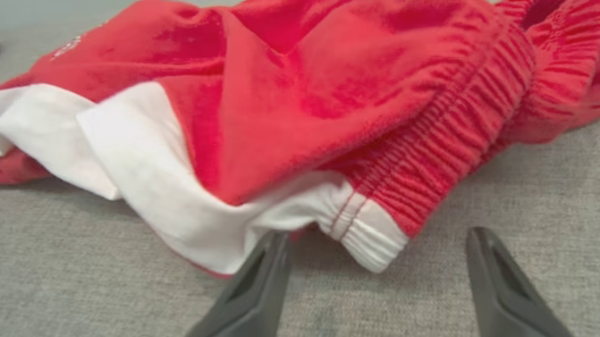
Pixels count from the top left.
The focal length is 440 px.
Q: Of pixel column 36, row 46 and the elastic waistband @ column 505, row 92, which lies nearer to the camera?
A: The elastic waistband @ column 505, row 92.
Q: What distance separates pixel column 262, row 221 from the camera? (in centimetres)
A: 11.0 cm.
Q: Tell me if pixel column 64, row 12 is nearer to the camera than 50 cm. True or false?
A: False.
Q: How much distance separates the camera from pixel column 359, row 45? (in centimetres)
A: 11.6 cm.
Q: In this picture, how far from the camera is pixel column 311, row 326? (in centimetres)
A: 11.9 cm.
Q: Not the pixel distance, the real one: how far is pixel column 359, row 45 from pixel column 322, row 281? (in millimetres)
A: 67 mm.
